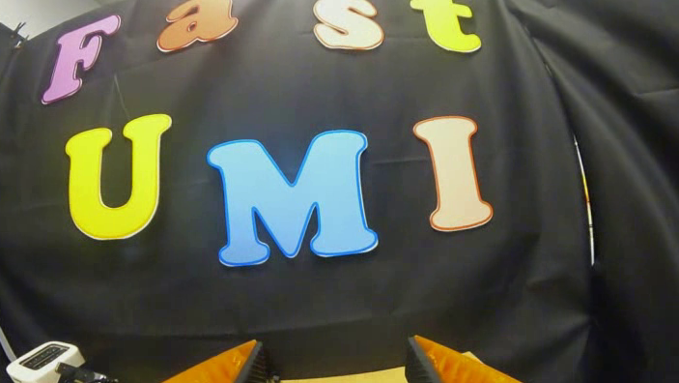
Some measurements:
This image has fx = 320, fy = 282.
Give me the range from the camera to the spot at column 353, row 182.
65.7 centimetres
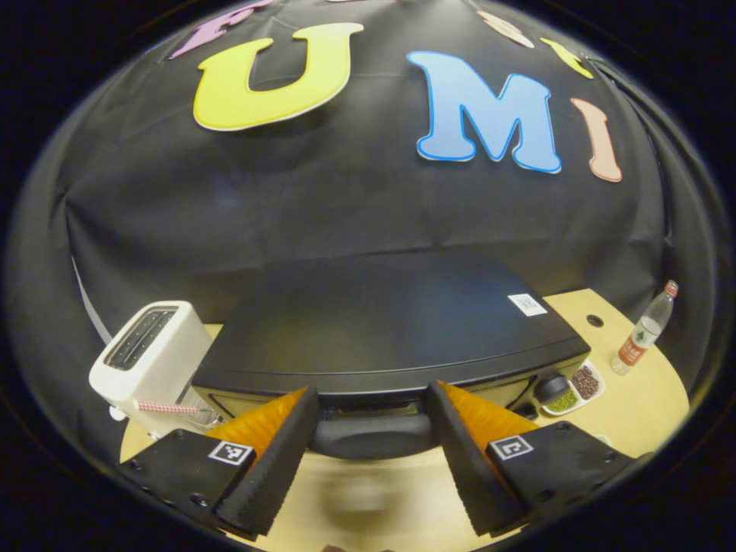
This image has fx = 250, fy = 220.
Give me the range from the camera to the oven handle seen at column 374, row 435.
12.1 centimetres
